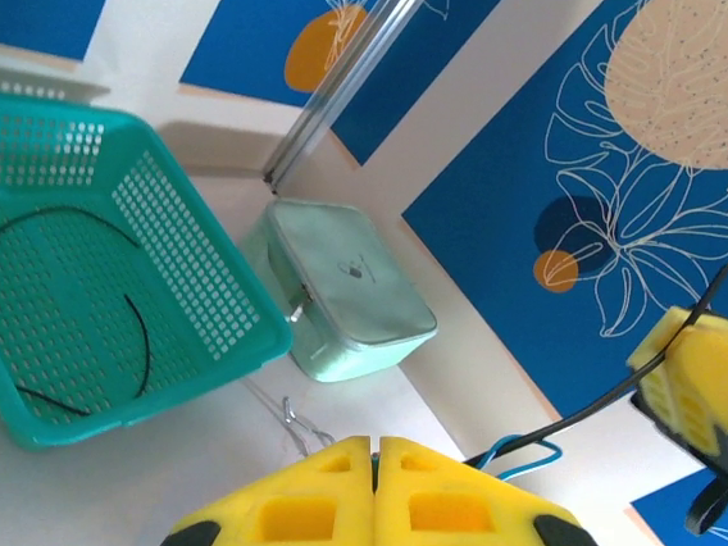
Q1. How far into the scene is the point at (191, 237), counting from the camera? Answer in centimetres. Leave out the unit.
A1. 56.5

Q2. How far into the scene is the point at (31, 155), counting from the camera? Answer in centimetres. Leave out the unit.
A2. 53.3

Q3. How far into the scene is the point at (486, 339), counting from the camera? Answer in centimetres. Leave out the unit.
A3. 77.9

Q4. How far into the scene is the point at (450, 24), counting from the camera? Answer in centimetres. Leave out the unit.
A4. 74.9

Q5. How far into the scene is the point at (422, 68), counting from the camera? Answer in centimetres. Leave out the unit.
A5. 78.3

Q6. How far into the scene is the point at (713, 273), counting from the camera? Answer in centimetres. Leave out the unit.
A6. 60.9

